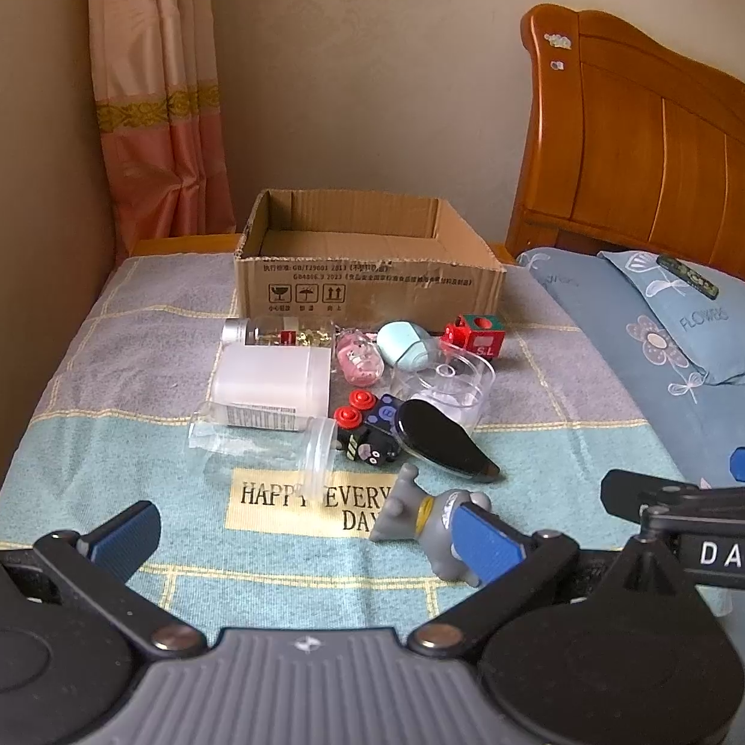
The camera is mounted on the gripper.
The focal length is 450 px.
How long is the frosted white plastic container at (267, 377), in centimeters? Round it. 8 centimeters
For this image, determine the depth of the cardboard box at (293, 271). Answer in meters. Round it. 0.37 meters
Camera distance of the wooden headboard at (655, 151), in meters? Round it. 0.69 meters
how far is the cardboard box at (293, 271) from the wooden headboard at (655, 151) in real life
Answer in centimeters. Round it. 100 centimeters
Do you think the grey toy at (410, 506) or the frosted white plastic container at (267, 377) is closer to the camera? The grey toy
